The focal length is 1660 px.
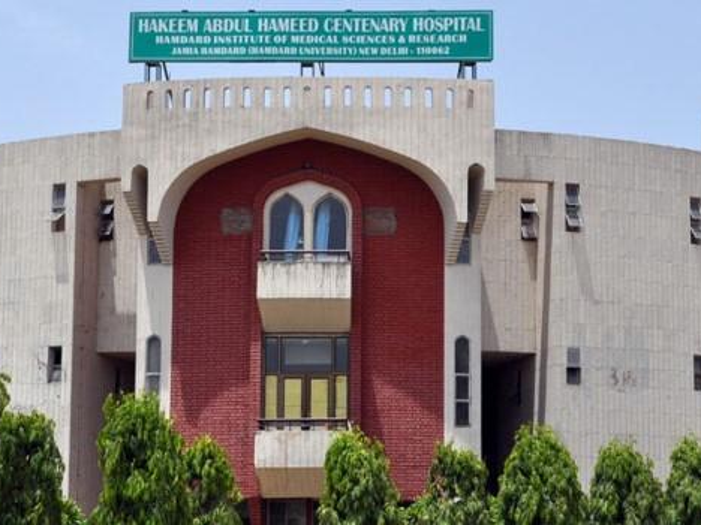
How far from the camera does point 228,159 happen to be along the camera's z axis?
33123 mm

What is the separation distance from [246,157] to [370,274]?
3446 millimetres

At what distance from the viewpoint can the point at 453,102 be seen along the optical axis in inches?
1288

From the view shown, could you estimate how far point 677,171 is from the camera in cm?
3477

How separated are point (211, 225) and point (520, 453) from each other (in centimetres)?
810

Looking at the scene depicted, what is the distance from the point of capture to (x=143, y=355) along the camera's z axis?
109ft

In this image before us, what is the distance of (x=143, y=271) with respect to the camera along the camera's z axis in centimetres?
3338

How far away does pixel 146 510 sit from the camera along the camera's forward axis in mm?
26843

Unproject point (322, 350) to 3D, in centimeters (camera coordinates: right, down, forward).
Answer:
(-55, 176, 3303)

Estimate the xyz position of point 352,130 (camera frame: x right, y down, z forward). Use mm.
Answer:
(44, -2577, 32442)

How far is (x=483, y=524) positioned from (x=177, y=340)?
760cm

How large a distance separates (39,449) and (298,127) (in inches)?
343

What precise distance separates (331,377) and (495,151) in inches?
219

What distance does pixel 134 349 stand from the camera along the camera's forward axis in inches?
1351

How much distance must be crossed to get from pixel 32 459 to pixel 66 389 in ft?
22.3

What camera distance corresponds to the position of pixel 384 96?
32.6 metres

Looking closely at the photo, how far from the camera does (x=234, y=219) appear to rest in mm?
33343

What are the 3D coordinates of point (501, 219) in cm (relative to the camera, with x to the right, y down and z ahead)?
(313, -90, 3458)
